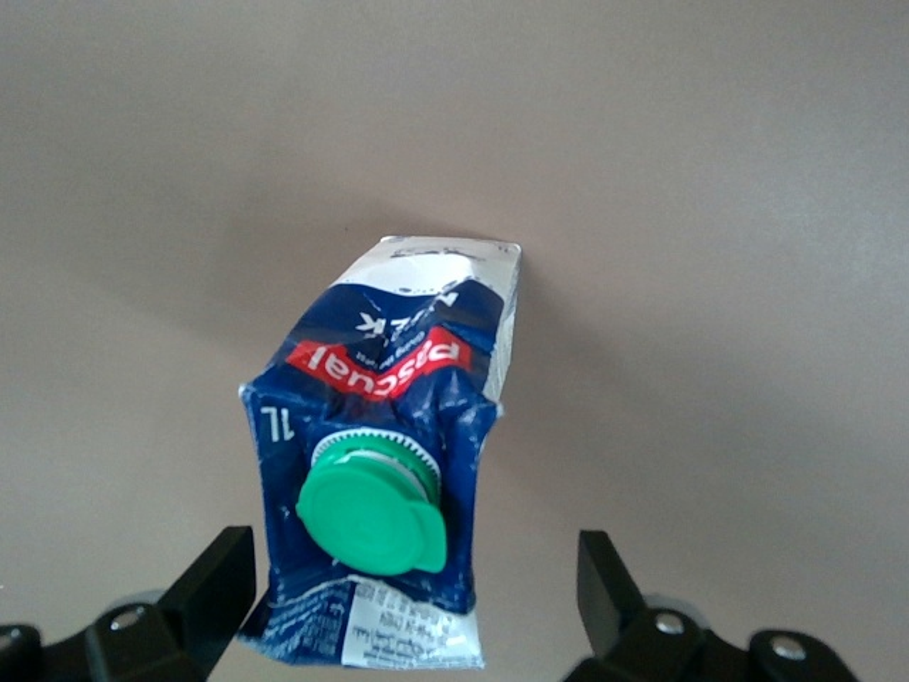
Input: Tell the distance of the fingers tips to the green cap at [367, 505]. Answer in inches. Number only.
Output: 2.2
